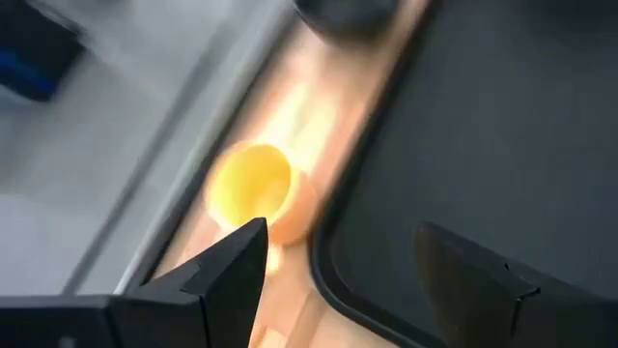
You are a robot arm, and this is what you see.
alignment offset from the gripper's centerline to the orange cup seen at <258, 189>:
left 69 millimeters and down 73 millimeters
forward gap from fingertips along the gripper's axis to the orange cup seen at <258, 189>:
216 millimeters
